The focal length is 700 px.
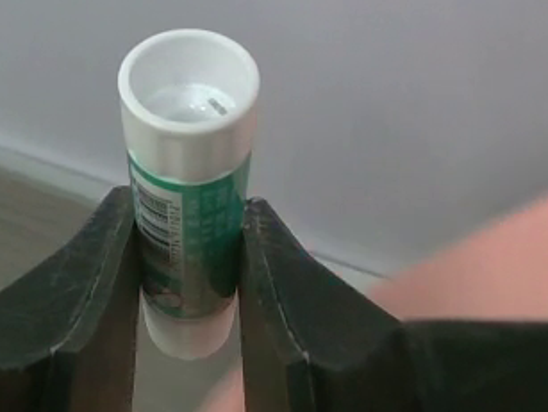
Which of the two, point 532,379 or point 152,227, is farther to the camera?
point 152,227

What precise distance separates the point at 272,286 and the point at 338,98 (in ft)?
1.21

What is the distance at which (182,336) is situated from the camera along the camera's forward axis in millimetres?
143

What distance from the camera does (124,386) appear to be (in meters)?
0.11

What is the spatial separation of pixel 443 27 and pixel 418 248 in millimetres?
226

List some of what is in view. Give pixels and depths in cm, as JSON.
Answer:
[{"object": "small tube", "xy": [190, 147], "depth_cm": 9.7}]

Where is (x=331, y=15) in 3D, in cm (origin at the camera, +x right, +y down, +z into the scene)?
(3.2, -10.9, 39.6)

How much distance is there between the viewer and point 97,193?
0.70 metres

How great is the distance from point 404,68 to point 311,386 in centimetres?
37.1

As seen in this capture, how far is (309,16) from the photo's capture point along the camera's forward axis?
1.326 ft

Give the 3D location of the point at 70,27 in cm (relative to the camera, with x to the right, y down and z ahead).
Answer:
(-15.5, -13.5, 50.9)

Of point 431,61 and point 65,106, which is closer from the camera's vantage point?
point 431,61

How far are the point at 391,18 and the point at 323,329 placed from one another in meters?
0.33

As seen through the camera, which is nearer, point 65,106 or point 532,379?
point 532,379

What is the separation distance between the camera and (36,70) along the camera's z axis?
0.58m

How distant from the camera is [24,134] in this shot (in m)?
0.70

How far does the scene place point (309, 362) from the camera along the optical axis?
6.5 centimetres

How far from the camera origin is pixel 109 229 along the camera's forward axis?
119 mm
